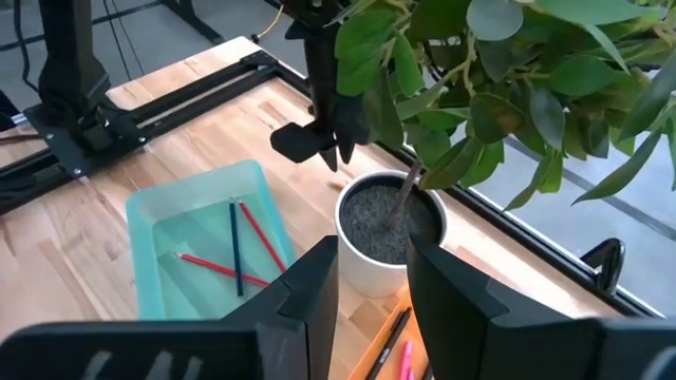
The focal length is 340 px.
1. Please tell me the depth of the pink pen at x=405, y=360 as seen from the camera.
421 mm
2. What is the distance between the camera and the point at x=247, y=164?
520 mm
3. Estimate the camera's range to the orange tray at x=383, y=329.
427 mm
